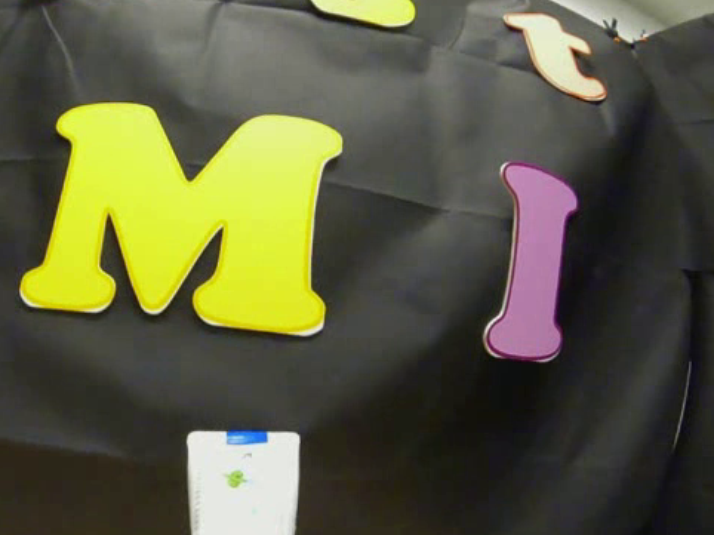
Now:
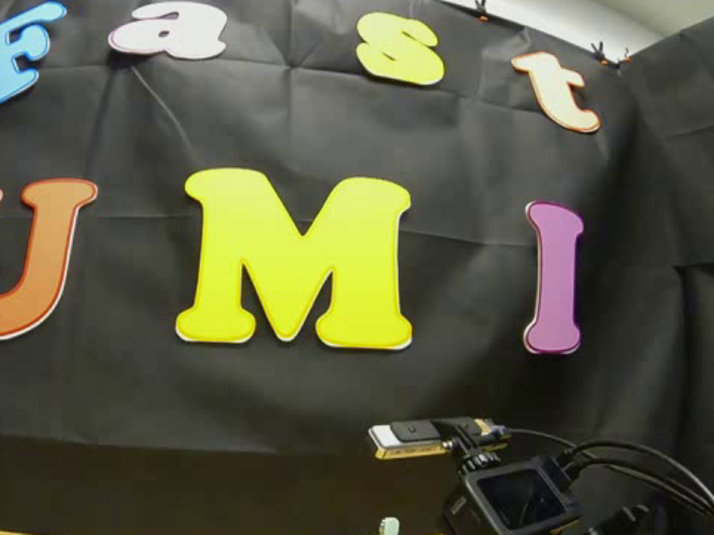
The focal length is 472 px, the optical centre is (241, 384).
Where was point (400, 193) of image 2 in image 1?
[329, 136]
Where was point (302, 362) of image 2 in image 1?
[173, 343]
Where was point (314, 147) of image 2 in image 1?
[227, 82]
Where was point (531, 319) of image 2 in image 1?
[496, 312]
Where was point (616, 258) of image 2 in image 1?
[615, 251]
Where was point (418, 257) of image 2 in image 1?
[348, 218]
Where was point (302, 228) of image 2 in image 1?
[191, 173]
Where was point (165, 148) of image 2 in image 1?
[49, 85]
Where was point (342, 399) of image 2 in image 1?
[220, 395]
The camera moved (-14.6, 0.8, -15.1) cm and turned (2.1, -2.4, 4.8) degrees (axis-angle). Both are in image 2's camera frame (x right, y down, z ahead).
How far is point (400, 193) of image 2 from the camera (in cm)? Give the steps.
In image 1: (329, 136)
Lens distortion: too large to triangulate
Estimated depth ~ 66.6 cm
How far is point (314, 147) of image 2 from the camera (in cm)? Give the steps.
In image 1: (227, 82)
Lens distortion: too large to triangulate
Estimated depth ~ 65.1 cm
